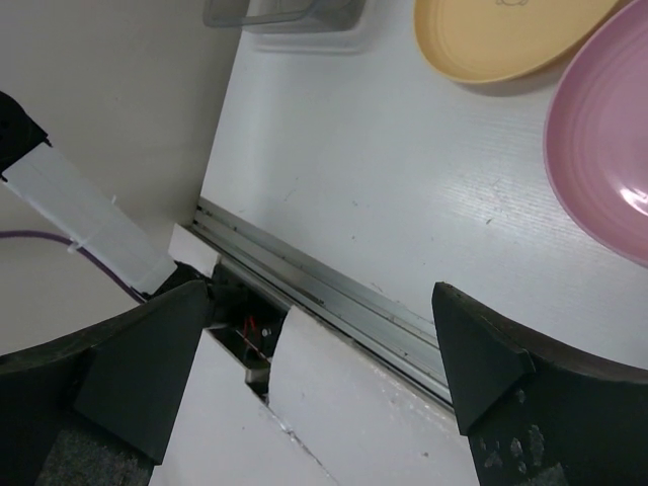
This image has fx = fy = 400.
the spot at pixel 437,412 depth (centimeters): 35.5
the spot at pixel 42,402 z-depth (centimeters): 6.6
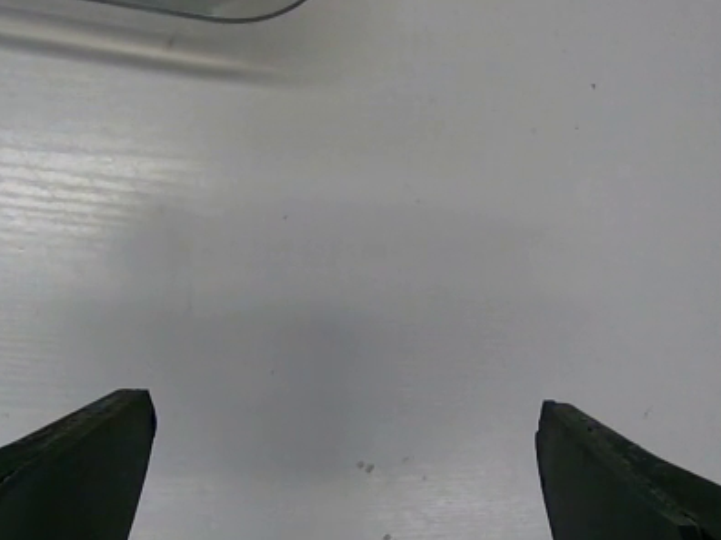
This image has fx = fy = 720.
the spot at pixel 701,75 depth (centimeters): 38.4
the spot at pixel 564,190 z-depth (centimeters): 36.5
